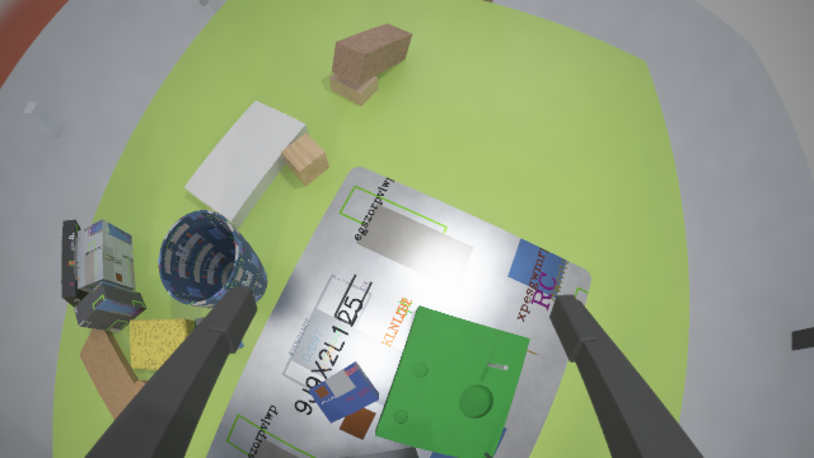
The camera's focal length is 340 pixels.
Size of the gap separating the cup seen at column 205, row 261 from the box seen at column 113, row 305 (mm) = 118
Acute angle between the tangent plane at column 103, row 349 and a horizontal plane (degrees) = 10
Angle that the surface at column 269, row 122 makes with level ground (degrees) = 0
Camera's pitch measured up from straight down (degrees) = 19
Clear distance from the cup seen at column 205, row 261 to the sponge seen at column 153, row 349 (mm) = 51
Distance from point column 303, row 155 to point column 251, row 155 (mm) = 79
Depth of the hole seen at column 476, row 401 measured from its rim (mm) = 10
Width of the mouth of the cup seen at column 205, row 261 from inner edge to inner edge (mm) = 82
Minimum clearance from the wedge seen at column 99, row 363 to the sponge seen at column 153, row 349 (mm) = 22
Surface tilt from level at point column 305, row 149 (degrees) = 0
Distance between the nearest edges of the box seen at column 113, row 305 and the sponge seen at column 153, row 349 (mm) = 12
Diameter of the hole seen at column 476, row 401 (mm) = 39
